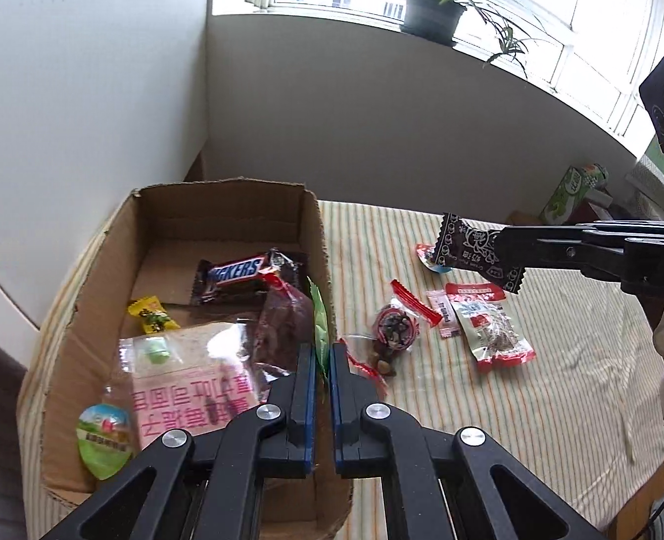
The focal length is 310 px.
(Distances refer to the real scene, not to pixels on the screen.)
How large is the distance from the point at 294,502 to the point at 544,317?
0.32m

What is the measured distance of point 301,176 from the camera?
780 mm

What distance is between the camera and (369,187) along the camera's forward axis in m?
0.82

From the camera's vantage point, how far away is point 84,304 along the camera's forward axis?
154 mm

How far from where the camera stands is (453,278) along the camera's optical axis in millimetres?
301

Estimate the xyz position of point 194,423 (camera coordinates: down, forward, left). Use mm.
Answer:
(81, 134, 72)

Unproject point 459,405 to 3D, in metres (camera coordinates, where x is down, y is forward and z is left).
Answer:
(0.108, 0.212, -0.103)

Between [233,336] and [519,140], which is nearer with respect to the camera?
[233,336]

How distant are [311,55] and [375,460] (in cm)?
69.5

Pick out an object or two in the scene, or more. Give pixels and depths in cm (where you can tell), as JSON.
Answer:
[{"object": "striped worktop", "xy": [551, 400], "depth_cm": 22.1}, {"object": "green candy wrapper", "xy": [319, 326]}]

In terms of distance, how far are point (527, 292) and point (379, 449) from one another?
32.7 centimetres

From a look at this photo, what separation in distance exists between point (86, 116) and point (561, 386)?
0.56 metres

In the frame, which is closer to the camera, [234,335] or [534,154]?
[234,335]

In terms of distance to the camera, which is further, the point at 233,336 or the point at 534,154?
the point at 534,154

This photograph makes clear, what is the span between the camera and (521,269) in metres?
0.13

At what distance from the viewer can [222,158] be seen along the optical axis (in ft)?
2.36

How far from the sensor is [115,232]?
0.20 meters

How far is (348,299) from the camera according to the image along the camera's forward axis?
263 millimetres
